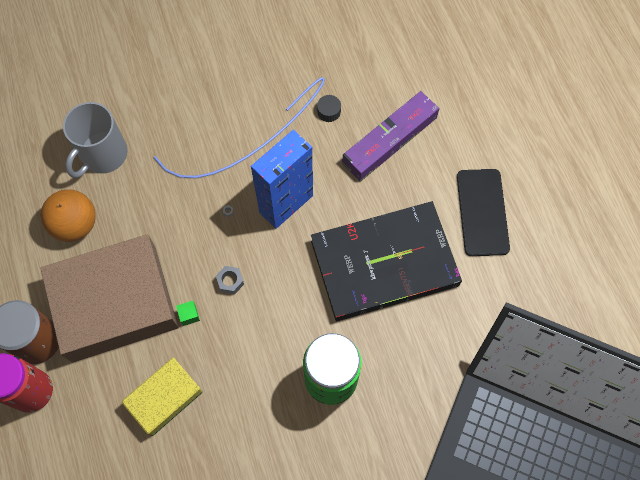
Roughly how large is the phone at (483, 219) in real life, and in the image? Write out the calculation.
Real size ~ 15.0 cm
Edge pixels: (478, 169), (487, 255)
Apparent size = sqrt((487 - 478)**2 + (255 - 169)**2) = 86 px
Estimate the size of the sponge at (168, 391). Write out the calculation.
Real size ~ 9.9 cm
Edge pixels: (135, 419), (188, 375)
Apparent size = sqrt((188 - 135)**2 + (419 - 375)**2) = 69 px
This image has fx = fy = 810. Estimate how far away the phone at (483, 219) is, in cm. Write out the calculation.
Depth = focal length * real size / apparent size = 810 * 15.0 / 86 = 141.3 cm
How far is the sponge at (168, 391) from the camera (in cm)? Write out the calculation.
Depth = focal length * real size / apparent size = 810 * 9.9 / 69 = 116.2 cm
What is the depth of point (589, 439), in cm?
121.1
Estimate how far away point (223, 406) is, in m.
1.240
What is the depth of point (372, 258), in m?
1.289
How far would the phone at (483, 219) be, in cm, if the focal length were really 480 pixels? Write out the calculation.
Depth = focal length * real size / apparent size = 480 * 15.0 / 86 = 83.7 cm
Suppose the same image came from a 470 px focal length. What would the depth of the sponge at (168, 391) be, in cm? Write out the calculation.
Depth = focal length * real size / apparent size = 470 * 9.9 / 69 = 67.4 cm
